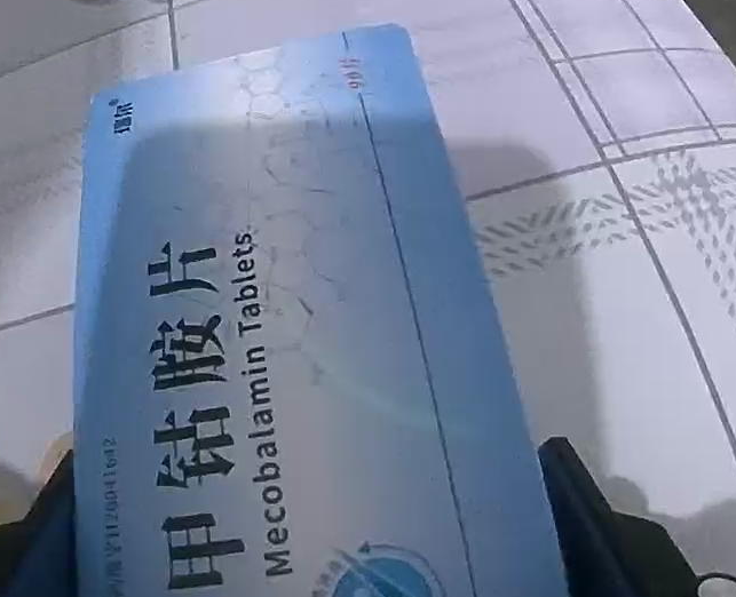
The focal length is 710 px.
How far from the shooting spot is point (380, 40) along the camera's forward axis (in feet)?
0.457

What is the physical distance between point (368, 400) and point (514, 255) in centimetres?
5.9

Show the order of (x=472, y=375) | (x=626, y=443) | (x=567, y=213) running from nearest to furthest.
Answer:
1. (x=472, y=375)
2. (x=626, y=443)
3. (x=567, y=213)

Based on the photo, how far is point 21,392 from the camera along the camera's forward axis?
0.146 meters

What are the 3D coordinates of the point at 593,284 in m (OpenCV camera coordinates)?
(0.047, -0.003, 0.141)

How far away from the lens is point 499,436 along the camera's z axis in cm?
9.8

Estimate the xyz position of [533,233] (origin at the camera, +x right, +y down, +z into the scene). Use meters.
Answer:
(0.036, -0.014, 0.148)

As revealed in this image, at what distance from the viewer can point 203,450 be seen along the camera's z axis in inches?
3.93

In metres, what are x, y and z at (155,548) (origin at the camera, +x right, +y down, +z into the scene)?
(-0.030, 0.036, 0.093)

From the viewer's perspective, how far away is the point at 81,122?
18.4cm

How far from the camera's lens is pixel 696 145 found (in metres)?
0.156

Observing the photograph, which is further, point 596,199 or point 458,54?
point 458,54

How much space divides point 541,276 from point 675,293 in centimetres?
2.9

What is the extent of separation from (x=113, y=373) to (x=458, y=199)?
0.210 feet

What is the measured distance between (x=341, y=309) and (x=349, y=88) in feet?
0.159

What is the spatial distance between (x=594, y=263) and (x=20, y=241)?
140mm

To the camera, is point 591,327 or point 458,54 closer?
point 591,327

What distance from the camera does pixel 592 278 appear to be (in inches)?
5.57

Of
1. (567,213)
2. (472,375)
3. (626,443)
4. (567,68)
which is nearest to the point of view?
(472,375)

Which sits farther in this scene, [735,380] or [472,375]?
[735,380]

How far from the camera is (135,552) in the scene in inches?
3.64

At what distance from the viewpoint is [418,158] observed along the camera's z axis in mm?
123

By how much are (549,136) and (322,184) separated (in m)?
0.067
